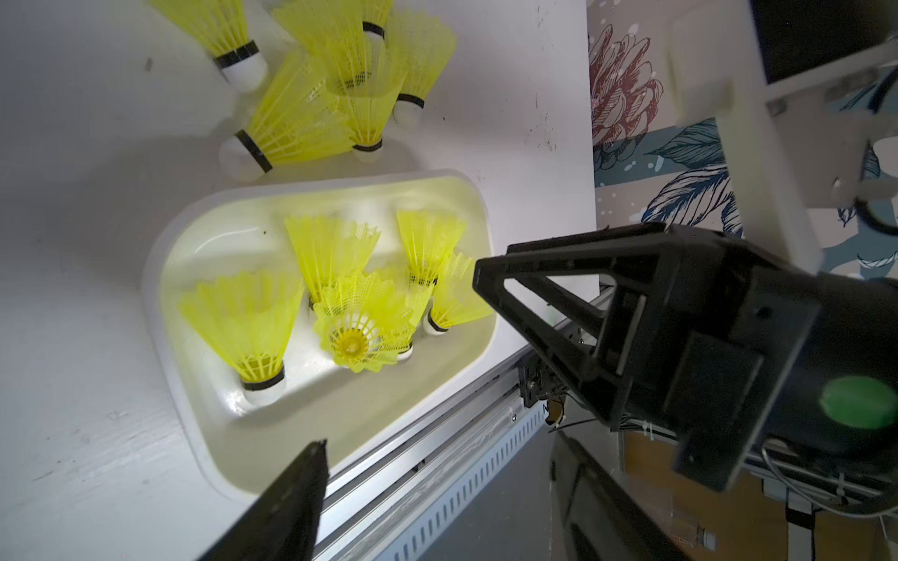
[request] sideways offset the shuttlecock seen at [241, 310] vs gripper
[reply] 123 millimetres to the left
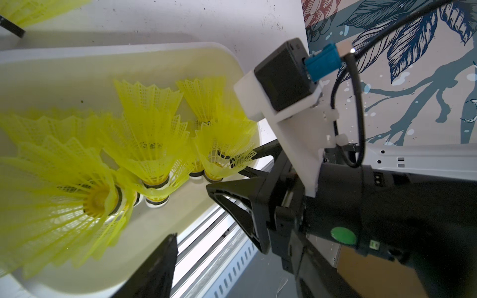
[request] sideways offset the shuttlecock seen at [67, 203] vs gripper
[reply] 122 millimetres to the left
